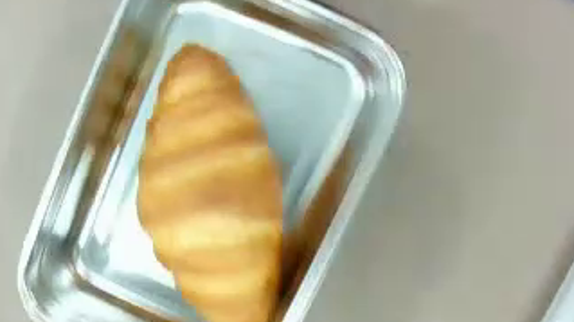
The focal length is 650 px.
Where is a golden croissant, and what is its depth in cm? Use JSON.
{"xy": [207, 168], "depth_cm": 28.8}
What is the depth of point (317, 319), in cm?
34.1
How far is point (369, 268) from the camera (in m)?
0.334
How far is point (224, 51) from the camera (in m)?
0.319
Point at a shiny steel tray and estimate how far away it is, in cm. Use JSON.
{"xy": [324, 81], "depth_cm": 31.6}
